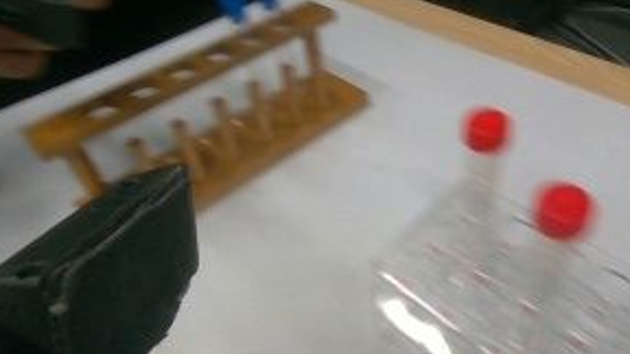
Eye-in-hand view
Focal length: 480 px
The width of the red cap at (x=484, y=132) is 0.7 inches.
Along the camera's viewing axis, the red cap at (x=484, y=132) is 8.2 inches out.
